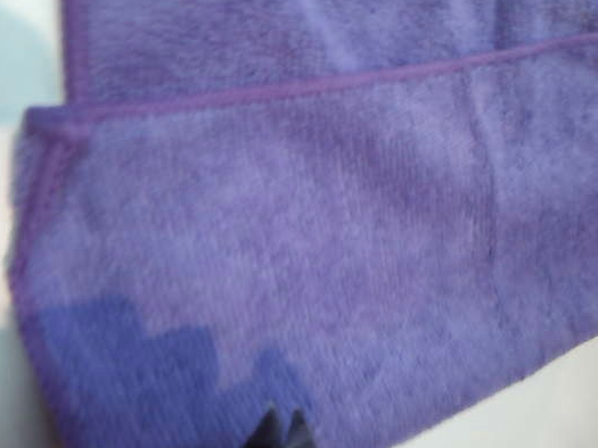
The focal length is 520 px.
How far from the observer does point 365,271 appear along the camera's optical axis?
16.5cm

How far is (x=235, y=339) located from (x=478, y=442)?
12.2cm

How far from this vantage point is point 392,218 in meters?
0.168

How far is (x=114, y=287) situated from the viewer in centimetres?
12.9

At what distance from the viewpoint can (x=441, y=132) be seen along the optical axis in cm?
17.4

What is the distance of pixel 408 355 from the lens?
0.170 meters

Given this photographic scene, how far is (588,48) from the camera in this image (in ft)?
0.682

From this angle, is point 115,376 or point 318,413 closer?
point 115,376

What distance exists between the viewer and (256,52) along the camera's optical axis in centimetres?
14.0

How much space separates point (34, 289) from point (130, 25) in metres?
0.066

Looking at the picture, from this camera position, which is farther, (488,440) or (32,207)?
(488,440)

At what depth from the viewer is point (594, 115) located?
215 millimetres

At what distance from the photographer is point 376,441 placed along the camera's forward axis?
0.161 m

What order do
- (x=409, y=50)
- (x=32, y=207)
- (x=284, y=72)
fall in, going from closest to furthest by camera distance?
(x=32, y=207), (x=284, y=72), (x=409, y=50)

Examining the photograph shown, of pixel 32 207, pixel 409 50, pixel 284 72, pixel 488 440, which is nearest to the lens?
pixel 32 207

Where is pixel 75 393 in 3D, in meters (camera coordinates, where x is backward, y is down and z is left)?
(-0.124, 0.039, 0.051)

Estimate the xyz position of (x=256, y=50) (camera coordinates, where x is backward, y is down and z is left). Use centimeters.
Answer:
(-14.0, -4.7, 1.1)

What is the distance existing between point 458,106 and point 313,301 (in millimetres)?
86

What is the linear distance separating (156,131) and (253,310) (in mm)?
55

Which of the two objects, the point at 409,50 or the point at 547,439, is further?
the point at 547,439

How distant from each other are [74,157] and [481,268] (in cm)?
13.9

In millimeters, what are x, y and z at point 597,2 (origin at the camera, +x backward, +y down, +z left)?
(-207, -92, -123)

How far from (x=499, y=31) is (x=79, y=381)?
0.178 m
